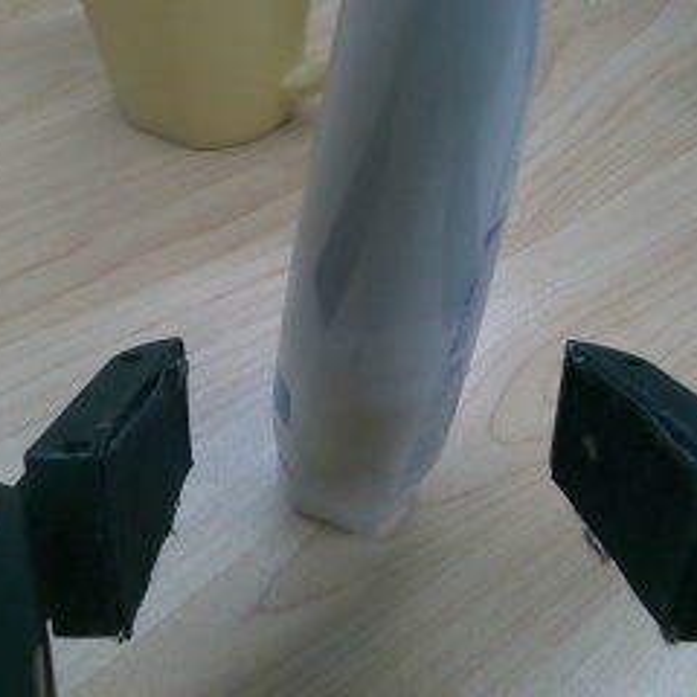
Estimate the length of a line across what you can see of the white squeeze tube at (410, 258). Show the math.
Actual size ~ 3.1 cm
Opposite edges: (298, 237), (489, 274)
Size in the image = sqrt((489 - 298)**2 + (274 - 237)**2) = 195 px
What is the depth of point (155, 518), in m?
0.09
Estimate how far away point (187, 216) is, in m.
0.21
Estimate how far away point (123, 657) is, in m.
0.14
